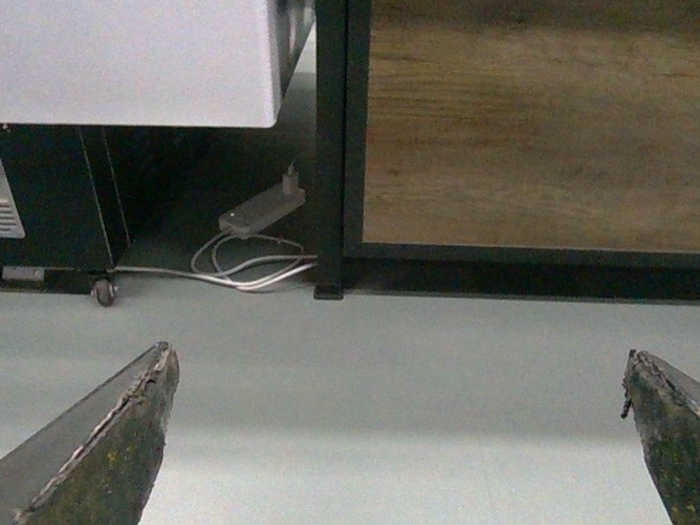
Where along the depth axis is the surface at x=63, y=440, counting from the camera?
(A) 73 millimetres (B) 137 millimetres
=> (A) 73 millimetres
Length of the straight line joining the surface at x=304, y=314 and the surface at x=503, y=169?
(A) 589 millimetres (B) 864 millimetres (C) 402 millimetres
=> (C) 402 millimetres
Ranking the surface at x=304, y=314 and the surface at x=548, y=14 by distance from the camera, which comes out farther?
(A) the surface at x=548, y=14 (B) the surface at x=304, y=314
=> (B) the surface at x=304, y=314
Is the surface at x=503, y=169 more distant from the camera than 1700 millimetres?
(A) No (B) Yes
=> (A) No
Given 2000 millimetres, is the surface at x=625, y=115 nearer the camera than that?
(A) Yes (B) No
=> (A) Yes
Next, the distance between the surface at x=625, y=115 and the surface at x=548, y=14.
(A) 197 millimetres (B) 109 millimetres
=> (A) 197 millimetres
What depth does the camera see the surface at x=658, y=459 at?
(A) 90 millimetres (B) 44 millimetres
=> (A) 90 millimetres
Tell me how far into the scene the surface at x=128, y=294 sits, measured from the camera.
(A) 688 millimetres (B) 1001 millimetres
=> (B) 1001 millimetres
